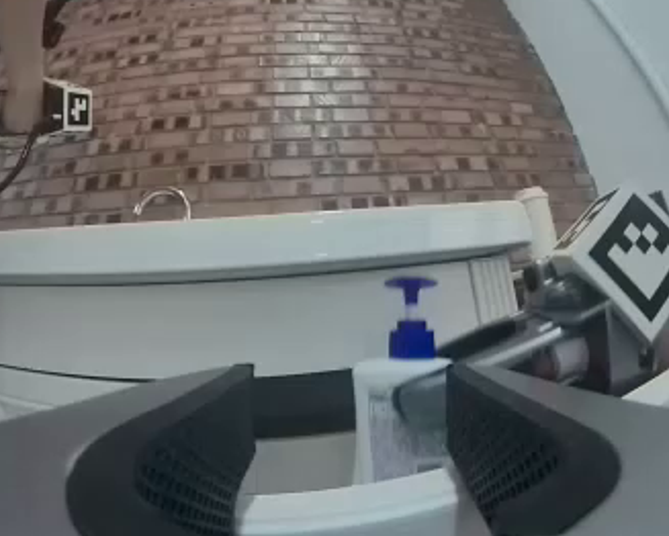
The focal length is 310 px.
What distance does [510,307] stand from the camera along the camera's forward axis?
0.766 ft

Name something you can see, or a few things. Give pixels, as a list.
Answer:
- bottle (399, 375)

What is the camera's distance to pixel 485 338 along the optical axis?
0.165 meters

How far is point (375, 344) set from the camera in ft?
0.702

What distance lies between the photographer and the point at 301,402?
0.672ft

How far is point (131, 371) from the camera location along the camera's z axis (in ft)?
0.640

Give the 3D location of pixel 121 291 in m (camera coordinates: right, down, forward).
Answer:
(-0.157, 0.021, 0.206)

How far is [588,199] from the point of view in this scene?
949 millimetres

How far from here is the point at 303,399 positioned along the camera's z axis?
0.672 ft

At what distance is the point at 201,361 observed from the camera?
0.201m
